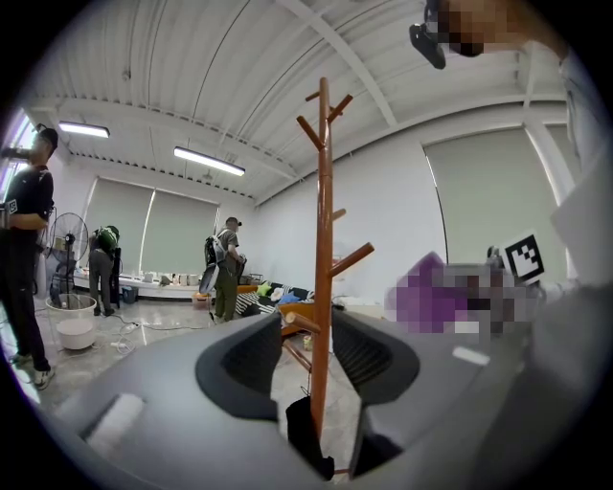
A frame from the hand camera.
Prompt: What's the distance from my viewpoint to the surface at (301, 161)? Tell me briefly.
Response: Maybe 7.6 feet.

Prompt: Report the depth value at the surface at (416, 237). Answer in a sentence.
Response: The depth is 4.2 feet.

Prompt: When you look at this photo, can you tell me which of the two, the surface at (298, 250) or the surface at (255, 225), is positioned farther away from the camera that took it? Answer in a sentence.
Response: The surface at (255, 225) is more distant.

